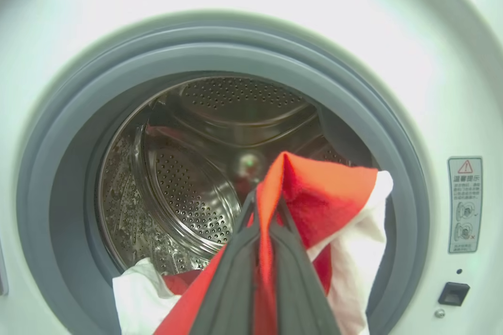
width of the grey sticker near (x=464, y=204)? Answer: 2.2 cm
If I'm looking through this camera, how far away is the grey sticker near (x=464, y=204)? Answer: 15.5 cm
